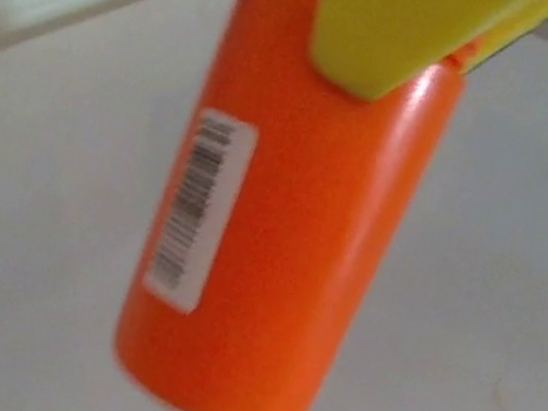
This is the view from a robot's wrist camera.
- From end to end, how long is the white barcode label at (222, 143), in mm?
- close to 40 millimetres
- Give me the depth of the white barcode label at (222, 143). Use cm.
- About 12.8 centimetres from the camera.
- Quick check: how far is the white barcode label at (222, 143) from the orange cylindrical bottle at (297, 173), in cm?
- I get 1.7 centimetres.
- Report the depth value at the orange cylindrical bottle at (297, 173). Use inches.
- It's roughly 4.9 inches from the lens.
